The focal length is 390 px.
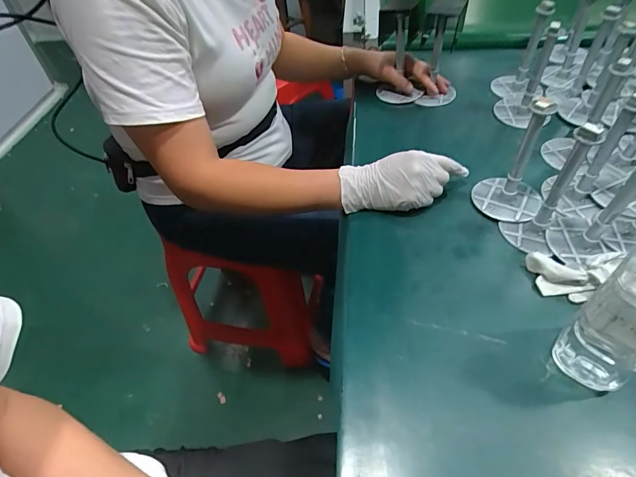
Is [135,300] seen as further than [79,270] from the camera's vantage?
No

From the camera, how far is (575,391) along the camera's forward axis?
0.39 meters

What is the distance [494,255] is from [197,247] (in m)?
0.58

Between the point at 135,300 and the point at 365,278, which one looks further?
the point at 135,300

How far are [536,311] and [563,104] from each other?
477mm

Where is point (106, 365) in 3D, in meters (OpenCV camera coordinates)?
(-0.668, 0.400, 1.242)

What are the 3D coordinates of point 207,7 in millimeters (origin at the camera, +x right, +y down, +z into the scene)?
(-140, -293, 500)

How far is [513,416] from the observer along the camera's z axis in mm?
379

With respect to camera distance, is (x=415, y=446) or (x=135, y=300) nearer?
(x=415, y=446)

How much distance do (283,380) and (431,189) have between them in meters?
0.84

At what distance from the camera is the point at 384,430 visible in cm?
37.8

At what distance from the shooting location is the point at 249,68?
60.8 cm

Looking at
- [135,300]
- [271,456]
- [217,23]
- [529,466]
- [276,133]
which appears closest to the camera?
[529,466]

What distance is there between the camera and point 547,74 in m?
0.79

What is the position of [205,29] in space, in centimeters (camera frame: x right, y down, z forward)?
(-14.6, -27.2, 51.2)

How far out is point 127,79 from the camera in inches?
18.32

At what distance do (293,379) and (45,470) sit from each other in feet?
2.96

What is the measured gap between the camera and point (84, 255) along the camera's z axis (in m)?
1.93

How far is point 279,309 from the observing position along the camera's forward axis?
1.00 meters

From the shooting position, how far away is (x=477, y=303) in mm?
463

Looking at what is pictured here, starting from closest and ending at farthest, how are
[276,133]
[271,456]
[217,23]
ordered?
[271,456], [217,23], [276,133]

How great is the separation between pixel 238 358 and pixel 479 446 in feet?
3.14

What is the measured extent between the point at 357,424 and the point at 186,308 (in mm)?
817
